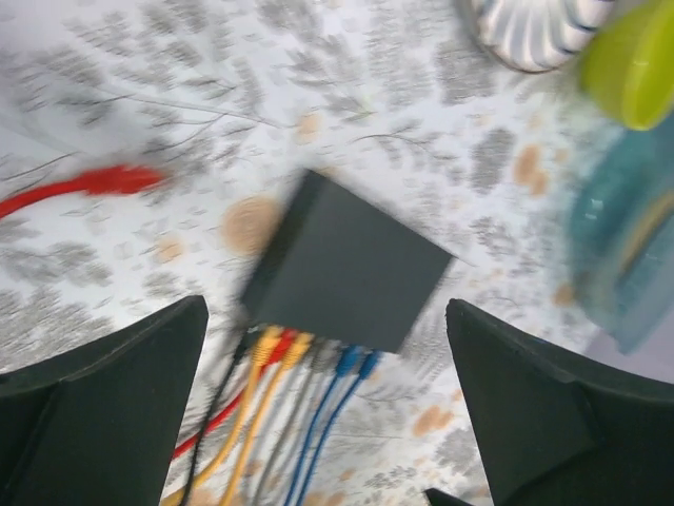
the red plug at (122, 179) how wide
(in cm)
1.3 centimeters.

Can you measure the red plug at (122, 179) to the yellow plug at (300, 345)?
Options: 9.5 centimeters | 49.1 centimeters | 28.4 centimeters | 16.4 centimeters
16.4 centimeters

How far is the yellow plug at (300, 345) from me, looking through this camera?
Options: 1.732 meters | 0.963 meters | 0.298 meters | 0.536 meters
0.298 meters

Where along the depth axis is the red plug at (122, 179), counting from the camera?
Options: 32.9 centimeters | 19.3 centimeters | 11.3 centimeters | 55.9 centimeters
19.3 centimeters

